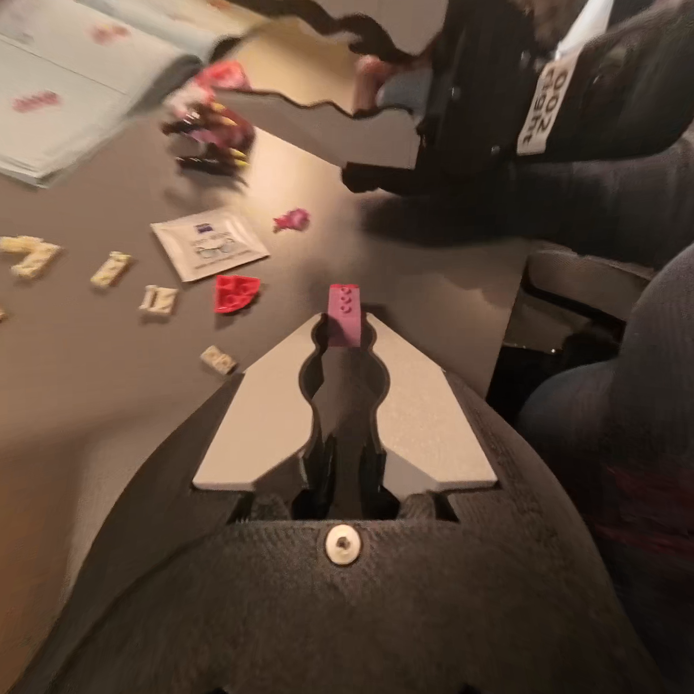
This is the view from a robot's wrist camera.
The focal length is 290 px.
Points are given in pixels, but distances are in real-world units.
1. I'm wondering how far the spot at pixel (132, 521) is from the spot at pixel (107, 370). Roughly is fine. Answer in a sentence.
The spot at pixel (107, 370) and the spot at pixel (132, 521) sit about 12 cm from each other.
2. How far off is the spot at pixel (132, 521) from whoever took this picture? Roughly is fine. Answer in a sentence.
As far as I can tell, the spot at pixel (132, 521) is 6 cm from the camera.
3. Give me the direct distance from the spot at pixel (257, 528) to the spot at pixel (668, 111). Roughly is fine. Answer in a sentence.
The segment joining the spot at pixel (257, 528) and the spot at pixel (668, 111) has a length of 17 cm.
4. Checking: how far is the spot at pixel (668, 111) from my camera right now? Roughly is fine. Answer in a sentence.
The scene depth at the spot at pixel (668, 111) is 10 cm.
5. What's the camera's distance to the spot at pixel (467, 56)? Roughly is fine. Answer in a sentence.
The distance from the camera to the spot at pixel (467, 56) comes out to 14 cm.
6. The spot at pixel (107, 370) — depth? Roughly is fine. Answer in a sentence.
From the viewpoint of this photo, the spot at pixel (107, 370) is 14 cm away.
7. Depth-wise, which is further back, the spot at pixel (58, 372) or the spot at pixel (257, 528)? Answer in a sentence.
Given the spot at pixel (58, 372) and the spot at pixel (257, 528), the farther one from the lens is the spot at pixel (58, 372).
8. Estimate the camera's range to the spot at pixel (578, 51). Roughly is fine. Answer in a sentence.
The z-distance from the camera to the spot at pixel (578, 51) is 13 cm.
